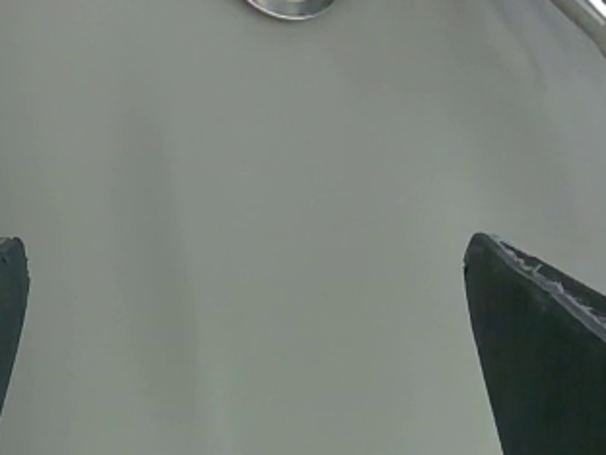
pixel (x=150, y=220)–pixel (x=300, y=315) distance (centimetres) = 8.9
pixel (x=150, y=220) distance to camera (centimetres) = 36.6
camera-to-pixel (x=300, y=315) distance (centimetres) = 38.7
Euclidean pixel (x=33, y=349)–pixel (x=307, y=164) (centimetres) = 16.5
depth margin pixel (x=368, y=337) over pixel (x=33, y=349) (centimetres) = 6.4
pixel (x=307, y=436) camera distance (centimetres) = 37.8
